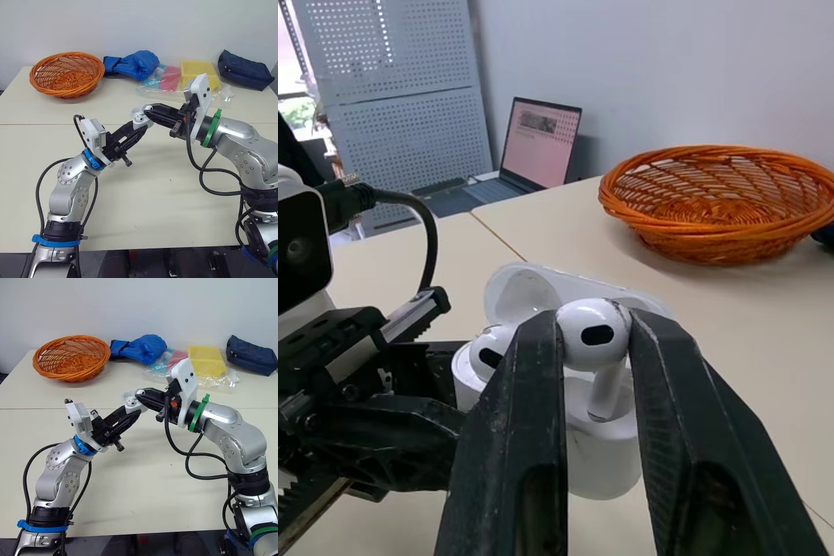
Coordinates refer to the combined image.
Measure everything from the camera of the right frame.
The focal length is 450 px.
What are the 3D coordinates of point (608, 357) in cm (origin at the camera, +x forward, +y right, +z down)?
(9.4, 1.1, 1.6)

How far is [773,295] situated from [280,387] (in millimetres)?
450

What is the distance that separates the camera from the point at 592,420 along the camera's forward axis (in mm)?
107

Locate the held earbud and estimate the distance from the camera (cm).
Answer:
(604, 384), 10.6 cm

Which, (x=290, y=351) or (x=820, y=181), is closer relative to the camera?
(x=290, y=351)

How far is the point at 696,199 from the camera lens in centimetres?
63.9

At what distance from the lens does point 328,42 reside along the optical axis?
121.4cm

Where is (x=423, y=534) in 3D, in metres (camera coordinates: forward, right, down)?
(0.272, -0.081, 0.156)

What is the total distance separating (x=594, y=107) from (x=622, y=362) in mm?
945

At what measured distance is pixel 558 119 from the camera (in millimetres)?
1008

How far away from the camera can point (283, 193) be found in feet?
0.474

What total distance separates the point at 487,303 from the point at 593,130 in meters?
0.912

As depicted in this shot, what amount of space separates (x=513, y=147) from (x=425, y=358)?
108.5 centimetres

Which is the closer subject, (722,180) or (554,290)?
(554,290)

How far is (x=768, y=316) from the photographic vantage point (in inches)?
17.16

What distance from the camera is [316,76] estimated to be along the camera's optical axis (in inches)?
48.91

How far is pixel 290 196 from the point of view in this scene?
14.4 cm

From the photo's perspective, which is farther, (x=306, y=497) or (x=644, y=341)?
(x=306, y=497)
